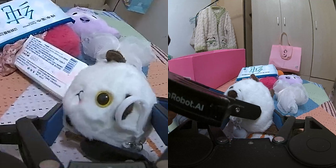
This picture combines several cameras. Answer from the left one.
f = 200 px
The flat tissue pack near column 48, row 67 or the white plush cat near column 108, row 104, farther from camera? The flat tissue pack.
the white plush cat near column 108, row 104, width About 61 millimeters.
